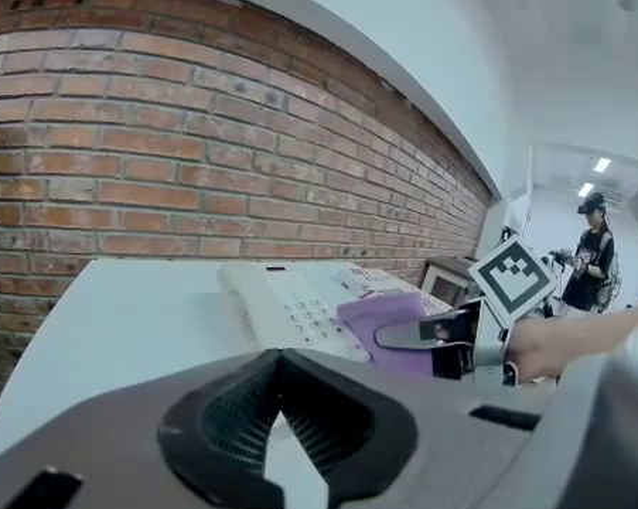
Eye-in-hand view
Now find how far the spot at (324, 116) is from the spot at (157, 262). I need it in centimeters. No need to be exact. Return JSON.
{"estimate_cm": 62}
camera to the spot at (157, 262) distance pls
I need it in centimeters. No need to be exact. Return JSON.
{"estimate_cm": 42}
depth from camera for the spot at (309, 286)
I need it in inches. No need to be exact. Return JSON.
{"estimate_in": 15}
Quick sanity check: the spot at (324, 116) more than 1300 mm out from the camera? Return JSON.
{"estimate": false}
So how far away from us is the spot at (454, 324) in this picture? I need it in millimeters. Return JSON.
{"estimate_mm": 200}
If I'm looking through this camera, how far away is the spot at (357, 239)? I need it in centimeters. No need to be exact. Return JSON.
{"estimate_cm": 84}
